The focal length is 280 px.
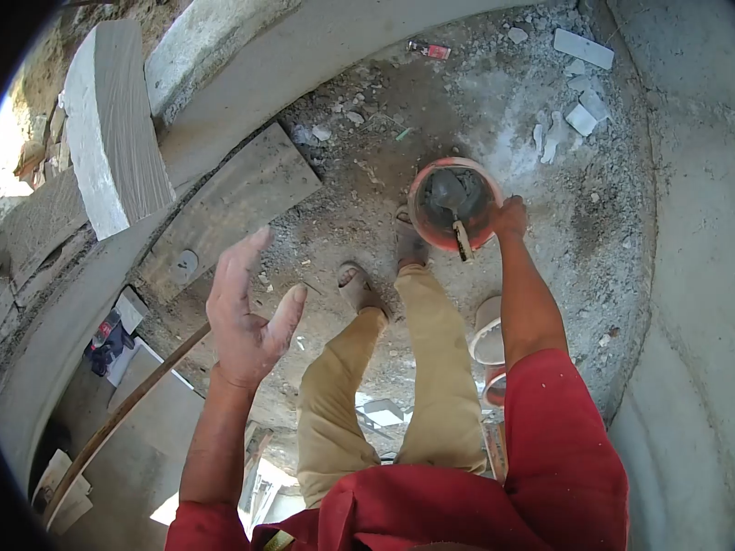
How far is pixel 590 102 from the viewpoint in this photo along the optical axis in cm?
50.3

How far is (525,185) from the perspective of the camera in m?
0.72

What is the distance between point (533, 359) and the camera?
0.25 m

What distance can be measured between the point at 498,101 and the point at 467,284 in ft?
1.98

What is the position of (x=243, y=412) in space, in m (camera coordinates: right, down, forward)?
(-0.139, 0.146, 0.260)

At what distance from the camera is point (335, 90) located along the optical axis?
640 mm

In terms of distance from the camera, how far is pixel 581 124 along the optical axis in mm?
541

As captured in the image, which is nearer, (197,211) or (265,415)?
(197,211)

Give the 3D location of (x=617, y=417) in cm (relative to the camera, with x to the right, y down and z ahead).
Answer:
(165.6, 97.6, 114.5)

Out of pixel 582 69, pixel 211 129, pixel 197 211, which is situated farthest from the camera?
pixel 197 211

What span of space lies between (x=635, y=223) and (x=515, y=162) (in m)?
0.56

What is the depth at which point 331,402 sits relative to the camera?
566 millimetres

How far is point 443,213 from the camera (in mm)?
786

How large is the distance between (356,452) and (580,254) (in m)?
0.95

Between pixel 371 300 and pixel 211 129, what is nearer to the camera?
pixel 211 129

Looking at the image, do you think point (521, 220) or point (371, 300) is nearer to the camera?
point (521, 220)

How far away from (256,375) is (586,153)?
96.7 centimetres

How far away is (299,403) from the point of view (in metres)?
0.56

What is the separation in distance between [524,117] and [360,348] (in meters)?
0.81

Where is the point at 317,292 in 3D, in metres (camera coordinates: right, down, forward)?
(-0.184, 0.062, 1.023)

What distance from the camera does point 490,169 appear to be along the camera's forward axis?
2.319ft

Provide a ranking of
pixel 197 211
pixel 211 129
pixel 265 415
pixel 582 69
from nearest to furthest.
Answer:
pixel 211 129
pixel 582 69
pixel 197 211
pixel 265 415

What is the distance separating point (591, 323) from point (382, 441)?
144.6 centimetres
